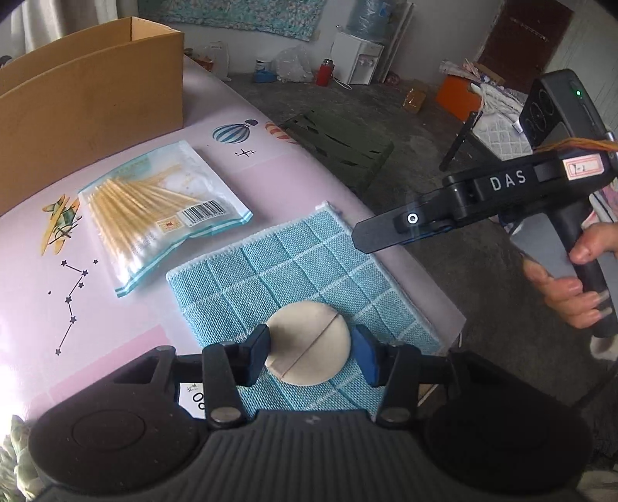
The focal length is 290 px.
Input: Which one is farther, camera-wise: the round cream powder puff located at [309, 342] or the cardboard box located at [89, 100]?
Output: The cardboard box.
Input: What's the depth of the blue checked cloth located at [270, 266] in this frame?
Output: Roughly 18.5 centimeters.
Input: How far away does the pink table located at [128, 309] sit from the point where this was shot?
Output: Roughly 16.4 centimeters.
